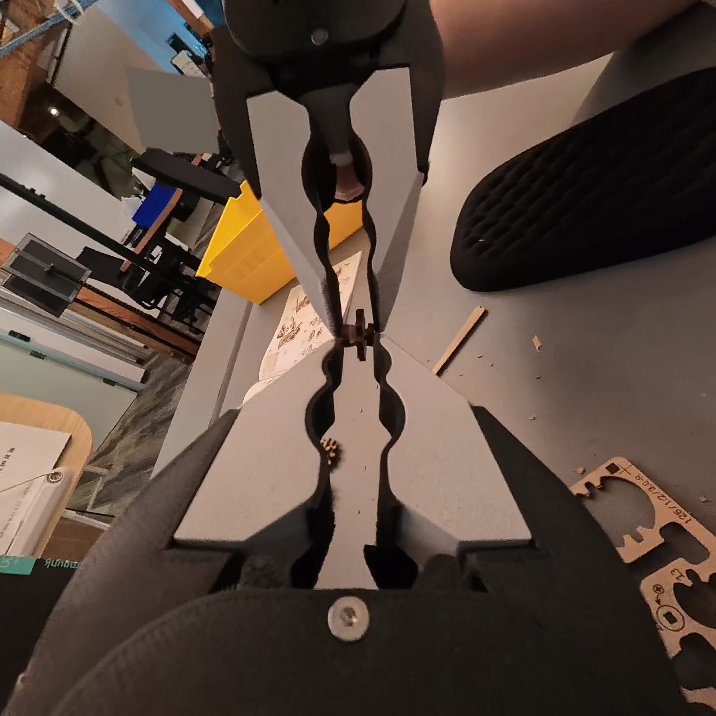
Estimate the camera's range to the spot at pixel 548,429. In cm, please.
19.3 cm

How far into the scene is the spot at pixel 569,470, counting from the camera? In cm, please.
17.6 cm

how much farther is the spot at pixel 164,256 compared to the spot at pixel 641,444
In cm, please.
210.7 cm

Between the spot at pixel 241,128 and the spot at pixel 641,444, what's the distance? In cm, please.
22.4 cm

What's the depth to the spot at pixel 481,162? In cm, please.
35.7 cm

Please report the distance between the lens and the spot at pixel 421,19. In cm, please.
14.3 cm

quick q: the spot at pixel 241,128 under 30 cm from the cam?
yes

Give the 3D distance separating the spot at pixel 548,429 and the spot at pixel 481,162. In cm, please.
28.4 cm

